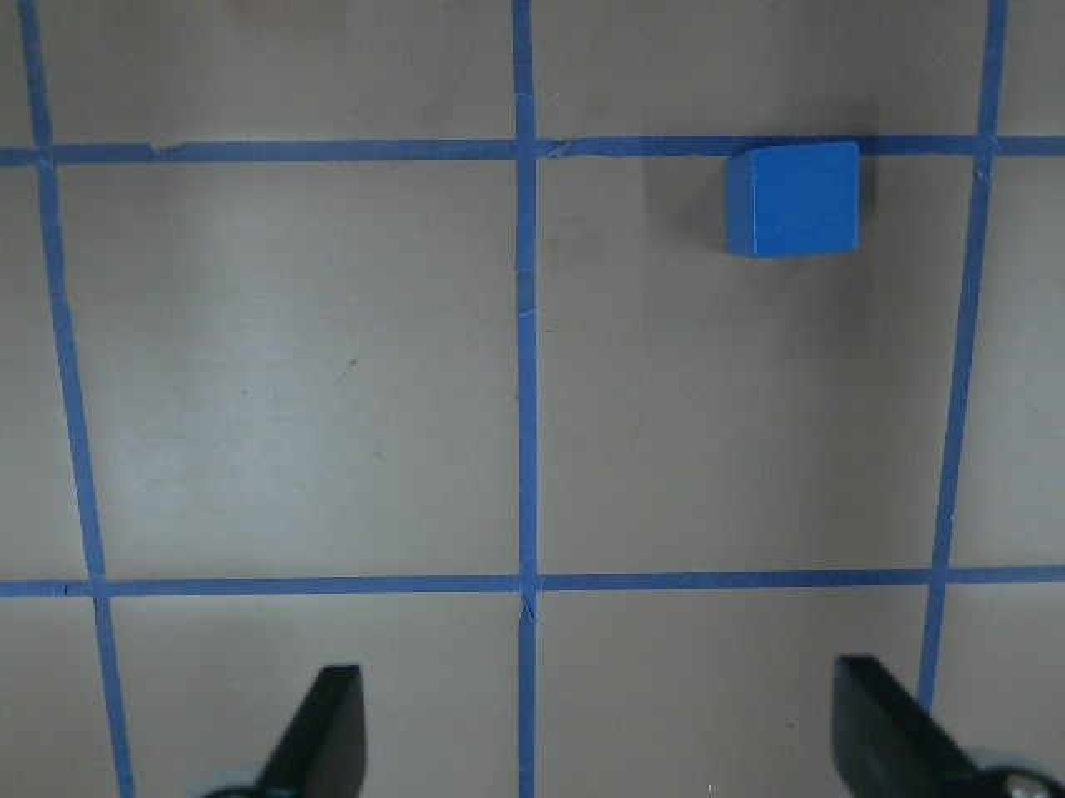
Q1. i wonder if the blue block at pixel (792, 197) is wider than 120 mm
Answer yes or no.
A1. no

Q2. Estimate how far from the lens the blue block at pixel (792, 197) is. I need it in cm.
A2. It's about 35.4 cm away.

